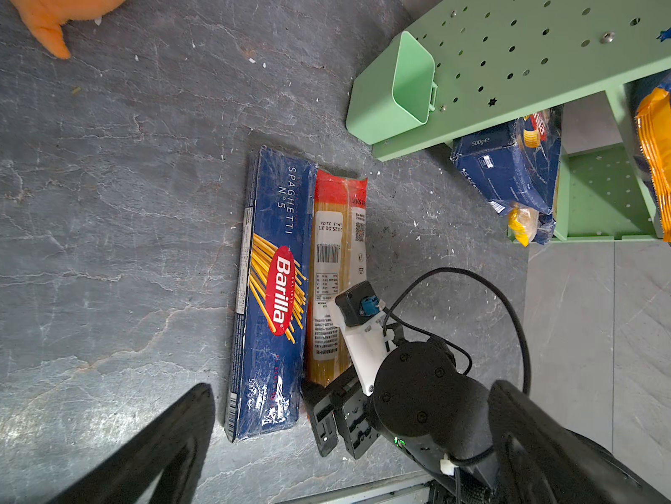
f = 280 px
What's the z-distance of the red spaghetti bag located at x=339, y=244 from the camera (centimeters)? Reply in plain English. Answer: That's 34.4 centimeters.
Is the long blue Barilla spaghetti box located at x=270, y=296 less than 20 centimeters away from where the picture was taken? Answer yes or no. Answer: no
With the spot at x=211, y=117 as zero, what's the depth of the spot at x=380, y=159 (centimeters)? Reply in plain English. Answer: The spot at x=380, y=159 sits 11.8 centimeters further back.
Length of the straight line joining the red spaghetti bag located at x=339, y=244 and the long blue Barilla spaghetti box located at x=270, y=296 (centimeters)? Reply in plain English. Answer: My estimate is 10.2 centimeters.
